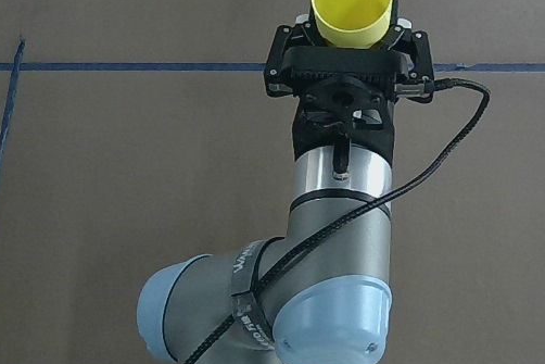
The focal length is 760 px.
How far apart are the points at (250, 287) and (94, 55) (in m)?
0.49
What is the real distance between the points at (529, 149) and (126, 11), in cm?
51.1
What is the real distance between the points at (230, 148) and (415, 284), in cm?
25.8
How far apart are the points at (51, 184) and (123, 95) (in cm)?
12.9
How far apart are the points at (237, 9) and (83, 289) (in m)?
0.37
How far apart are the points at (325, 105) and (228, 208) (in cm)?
34.7
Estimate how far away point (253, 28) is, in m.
0.92
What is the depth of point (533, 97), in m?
0.89
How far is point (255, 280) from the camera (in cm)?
51.9
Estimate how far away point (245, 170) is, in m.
0.85
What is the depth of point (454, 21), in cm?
92.5
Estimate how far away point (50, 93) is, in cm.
88.3
